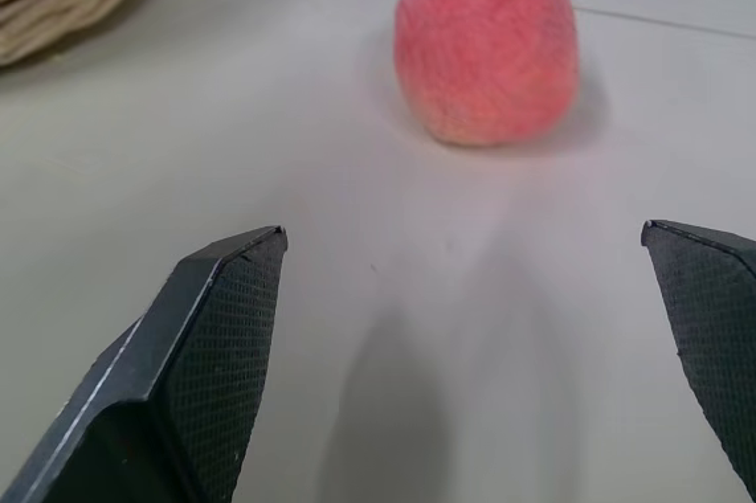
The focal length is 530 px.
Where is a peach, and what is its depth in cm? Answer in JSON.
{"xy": [487, 35], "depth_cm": 15.9}
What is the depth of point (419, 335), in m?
0.134
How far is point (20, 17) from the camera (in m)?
0.185
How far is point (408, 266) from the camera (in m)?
0.149
